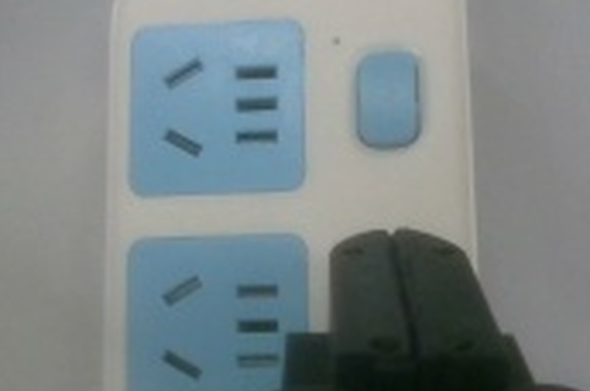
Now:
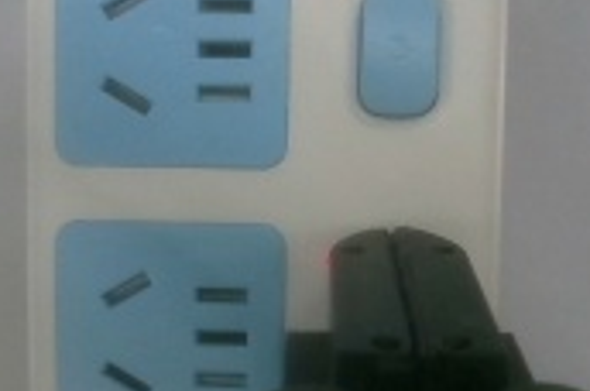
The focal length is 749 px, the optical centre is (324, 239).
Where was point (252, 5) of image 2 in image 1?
[276, 72]
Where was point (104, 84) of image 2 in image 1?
[166, 135]
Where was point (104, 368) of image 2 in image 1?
[164, 356]
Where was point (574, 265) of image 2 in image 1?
[552, 279]
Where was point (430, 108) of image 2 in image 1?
[414, 139]
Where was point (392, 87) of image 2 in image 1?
[384, 125]
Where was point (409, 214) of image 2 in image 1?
[403, 222]
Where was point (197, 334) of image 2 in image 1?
[238, 324]
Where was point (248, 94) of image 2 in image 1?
[275, 136]
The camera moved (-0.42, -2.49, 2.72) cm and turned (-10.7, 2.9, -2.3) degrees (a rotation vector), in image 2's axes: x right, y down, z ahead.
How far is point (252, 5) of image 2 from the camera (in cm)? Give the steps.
Match in image 1: (276, 72)
Lens distortion: small
Without the rotation = (276, 72) rotated by (10.7, -2.9, 2.3) degrees = (244, -87)
Parallax in y = -87 − 5 = -92 px
Pixels from centre = -87 − 239 = -326 px
Depth = (focal length × move down − pixels from centre × move ahead) ÷ parallax = (749 × (-2.49) − (-326) × 2.72) ÷ (-92) = (-1865.01 − (-886.72)) ÷ (-92) = -978.29 ÷ (-92) = 10.6 cm
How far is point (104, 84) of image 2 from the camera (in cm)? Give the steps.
Match in image 1: (166, 135)
Lens distortion: small
Without the rotation = (166, 135) rotated by (10.7, -2.9, 2.3) degrees = (125, -23)
Parallax in y = -23 − 84 = -107 px
Pixels from centre = -23 − 239 = -262 px
Depth = (focal length × move down − pixels from centre × move ahead) ÷ parallax = (749 × (-2.49) − (-262) × 2.72) ÷ (-107) = (-1865.01 − (-712.64)) ÷ (-107) = -1152.37 ÷ (-107) = 10.8 cm
